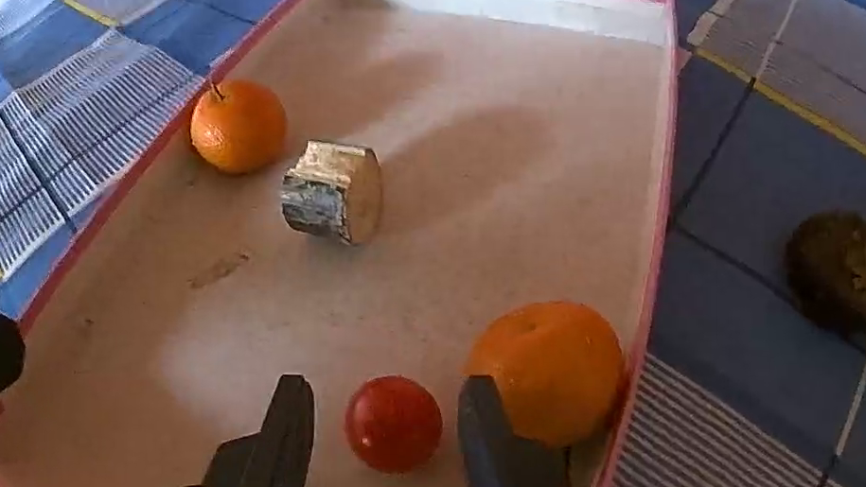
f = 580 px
**Given the pink-rimmed tray located at (650, 237), is the red tomato located at (396, 424) left or right of it in the image?
(A) left
(B) right**
A

**To get to the cut log-like chunk in this view, which way must the pink-rimmed tray located at (650, 237) slide, left or right?
(A) left
(B) right**
A

**Estimate the width of the red tomato located at (396, 424): is it above 1 cm?
(A) Yes
(B) No**
A

**Is the cut log-like chunk too wide for gripper fingers that max out at 9 cm?
(A) Yes
(B) No**
B

**Which way, up or down in the image, would the cut log-like chunk have to slide to end up at the red tomato located at (396, 424)?
(A) down
(B) up**
A

**To be placed on the red tomato located at (396, 424), does the pink-rimmed tray located at (650, 237) have to go down or up in the frame?
(A) up
(B) down**
B

